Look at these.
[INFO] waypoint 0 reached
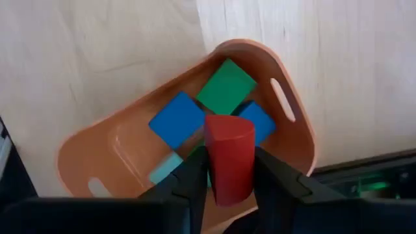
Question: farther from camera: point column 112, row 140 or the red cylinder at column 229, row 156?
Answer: point column 112, row 140

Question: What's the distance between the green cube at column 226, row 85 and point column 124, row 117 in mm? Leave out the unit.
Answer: 91

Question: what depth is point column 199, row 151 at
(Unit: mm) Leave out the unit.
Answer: 97

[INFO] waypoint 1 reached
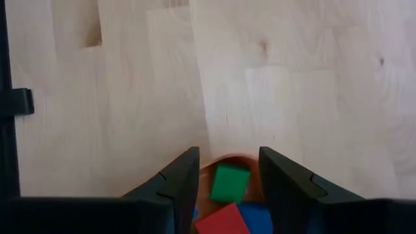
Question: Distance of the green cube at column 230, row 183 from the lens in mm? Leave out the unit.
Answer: 186

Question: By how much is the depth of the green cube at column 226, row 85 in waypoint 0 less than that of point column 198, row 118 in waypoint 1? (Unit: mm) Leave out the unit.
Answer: 50

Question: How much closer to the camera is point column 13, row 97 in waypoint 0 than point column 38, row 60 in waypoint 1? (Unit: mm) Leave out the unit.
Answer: 31

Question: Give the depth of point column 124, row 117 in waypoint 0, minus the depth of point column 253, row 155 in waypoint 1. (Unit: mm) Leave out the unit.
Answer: -30

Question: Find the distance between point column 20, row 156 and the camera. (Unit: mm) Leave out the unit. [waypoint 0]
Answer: 191

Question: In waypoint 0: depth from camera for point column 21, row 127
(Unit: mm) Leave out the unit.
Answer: 184

